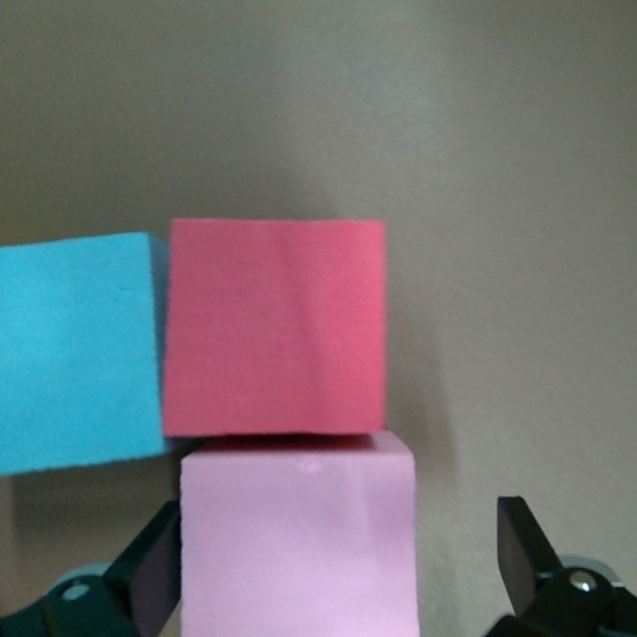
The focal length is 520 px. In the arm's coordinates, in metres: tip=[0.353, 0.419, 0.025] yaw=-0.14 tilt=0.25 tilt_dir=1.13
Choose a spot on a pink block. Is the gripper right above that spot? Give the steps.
Pink block: pixel (296, 531)
Going straight down, the gripper lands at: (347, 507)
Error right in the image ≈ -0.013 m
Error up in the image ≈ 0.003 m
Image right, in the arm's axes = (cos(yaw), sin(yaw)) = (cos(-0.14), sin(-0.14)) = (0.990, -0.140)
Image up, in the arm's axes = (-sin(yaw), cos(yaw)) = (0.140, 0.990)
Move = error right * image right + error up * image up = -0.013 * (0.990, -0.140) + 0.003 * (0.140, 0.990) = (-0.012, 0.005) m
Goal = tip + move = (0.353, 0.419) + (-0.012, 0.005) = (0.341, 0.424) m
Length of the move = sqrt((-0.012)^2 + 0.005^2) = 0.013 m
Lined up (within 0.02 m)? 0.013 < 0.02, so yes
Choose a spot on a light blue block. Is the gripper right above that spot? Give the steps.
Light blue block: pixel (57, 321)
Going straight down, the gripper lands at: (347, 507)
Error right in the image ≈ -0.076 m
Error up in the image ≈ 0.057 m
Image right, in the arm's axes = (cos(yaw), sin(yaw)) = (cos(-0.14), sin(-0.14)) = (0.990, -0.140)
Image up, in the arm's axes = (-sin(yaw), cos(yaw)) = (0.140, 0.990)
Move = error right * image right + error up * image up = -0.076 * (0.990, -0.140) + 0.057 * (0.140, 0.990) = (-0.067, 0.067) m
Goal = tip + move = (0.353, 0.419) + (-0.067, 0.067) = (0.286, 0.486) m
Length of the move = sqrt((-0.067)^2 + 0.067^2) = 0.095 m
Lined up (within 0.02 m)? 0.095 >= 0.02, so no
